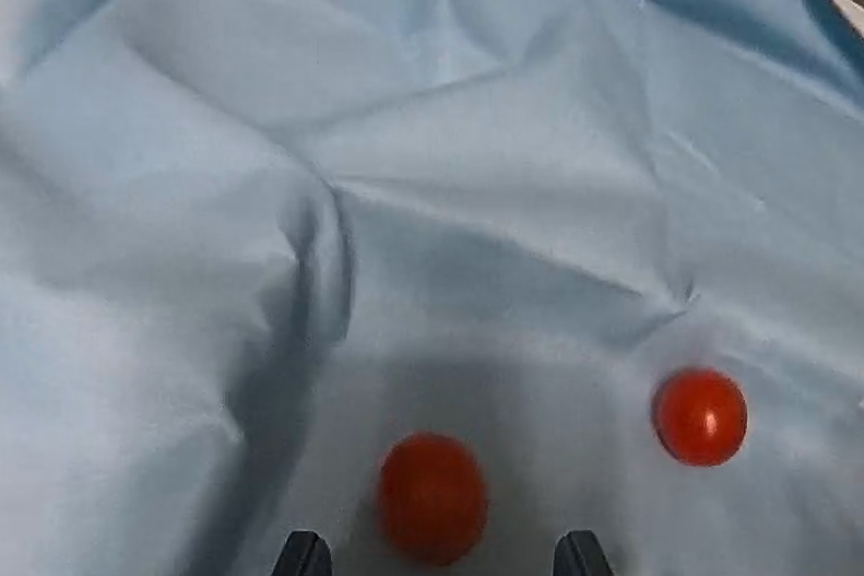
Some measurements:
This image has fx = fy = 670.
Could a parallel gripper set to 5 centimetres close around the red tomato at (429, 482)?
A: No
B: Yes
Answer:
B: Yes
